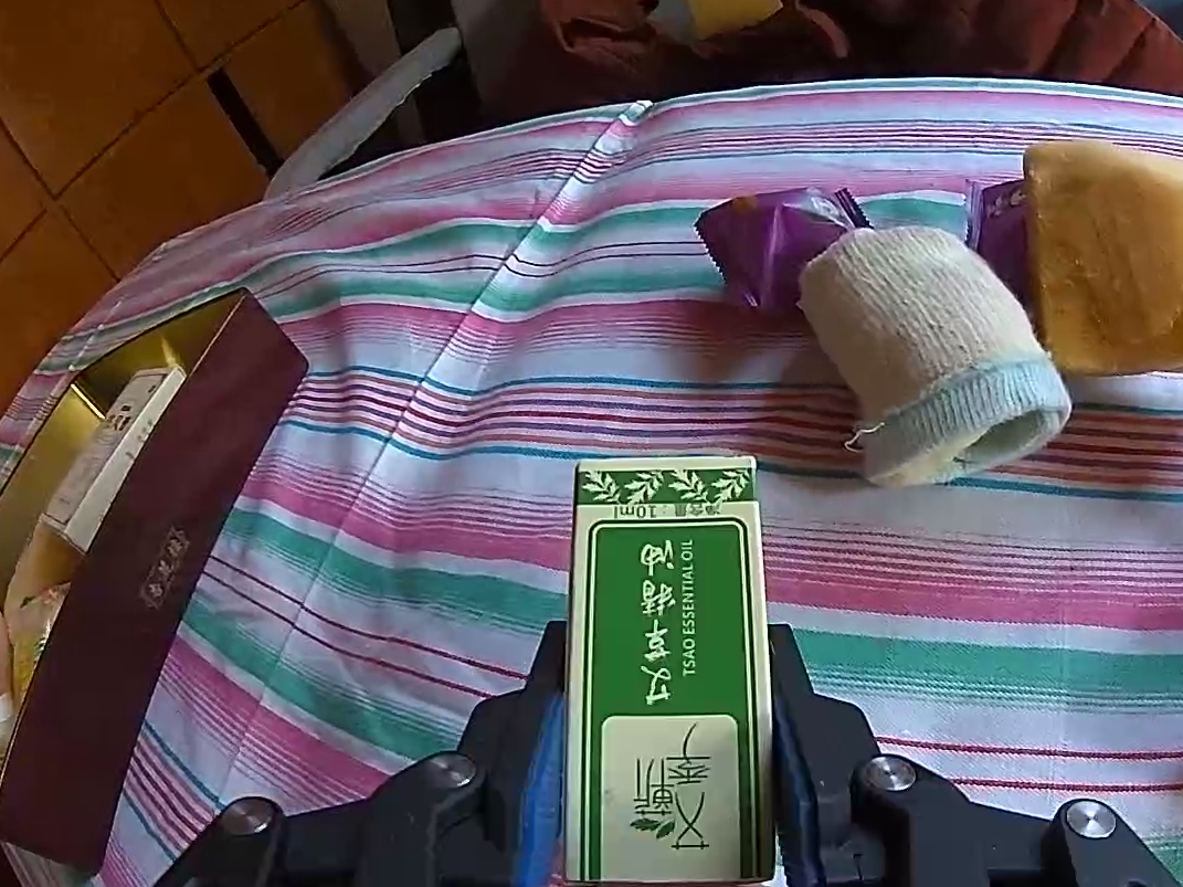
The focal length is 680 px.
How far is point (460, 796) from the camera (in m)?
0.07
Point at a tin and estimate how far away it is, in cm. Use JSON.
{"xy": [150, 577], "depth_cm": 21.1}
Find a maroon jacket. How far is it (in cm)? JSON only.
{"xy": [944, 0], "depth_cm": 38.2}
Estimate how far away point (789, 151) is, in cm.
29.1
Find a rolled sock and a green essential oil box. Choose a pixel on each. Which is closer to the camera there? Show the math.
Rolled sock: at (932, 367), depth ≈ 15.0 cm
Green essential oil box: at (669, 676), depth ≈ 9.6 cm
Depths: 9.6 < 15.0
Closer to the camera: green essential oil box
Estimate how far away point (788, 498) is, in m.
0.18
